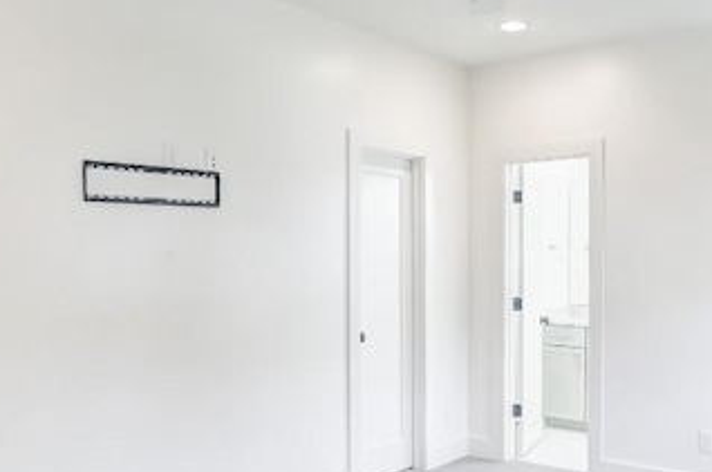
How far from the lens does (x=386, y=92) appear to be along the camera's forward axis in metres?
4.54

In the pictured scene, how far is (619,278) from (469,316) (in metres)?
1.14

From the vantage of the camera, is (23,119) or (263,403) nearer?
(23,119)

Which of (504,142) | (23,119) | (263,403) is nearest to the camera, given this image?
(23,119)

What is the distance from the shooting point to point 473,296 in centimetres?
509

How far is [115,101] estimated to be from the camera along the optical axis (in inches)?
128

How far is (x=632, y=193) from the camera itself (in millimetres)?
4317

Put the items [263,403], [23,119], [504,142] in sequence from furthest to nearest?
[504,142], [263,403], [23,119]

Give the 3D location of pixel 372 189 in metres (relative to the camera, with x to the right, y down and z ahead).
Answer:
(0.12, -0.29, 4.66)

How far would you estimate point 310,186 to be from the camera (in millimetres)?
4065

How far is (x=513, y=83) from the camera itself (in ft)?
16.1

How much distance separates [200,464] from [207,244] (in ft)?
3.35

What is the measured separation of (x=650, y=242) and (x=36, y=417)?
329 centimetres

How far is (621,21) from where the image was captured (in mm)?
4075

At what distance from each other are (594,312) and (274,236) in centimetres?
201

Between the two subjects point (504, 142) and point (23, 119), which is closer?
point (23, 119)

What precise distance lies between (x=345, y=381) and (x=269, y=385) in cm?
56

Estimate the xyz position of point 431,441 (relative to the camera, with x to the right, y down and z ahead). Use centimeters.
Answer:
(50, 136, 479)

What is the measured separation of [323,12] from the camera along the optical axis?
4.11 m

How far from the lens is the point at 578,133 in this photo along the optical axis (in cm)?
457

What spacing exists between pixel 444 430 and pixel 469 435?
0.86 feet

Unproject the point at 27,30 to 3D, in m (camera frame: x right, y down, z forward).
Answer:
(-1.23, -0.77, 3.00)

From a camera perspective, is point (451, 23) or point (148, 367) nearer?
point (148, 367)
